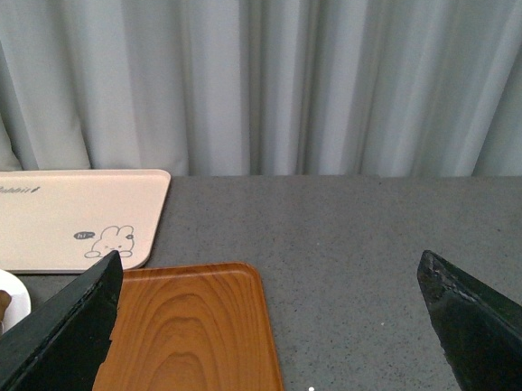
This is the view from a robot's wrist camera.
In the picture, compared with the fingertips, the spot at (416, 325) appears lower.
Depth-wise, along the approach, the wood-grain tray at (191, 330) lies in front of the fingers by 190 mm.
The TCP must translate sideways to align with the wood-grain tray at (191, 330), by 56 mm left.
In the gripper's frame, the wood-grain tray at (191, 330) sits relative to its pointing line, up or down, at 283 mm down.
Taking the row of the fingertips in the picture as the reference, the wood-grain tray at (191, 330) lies below it.
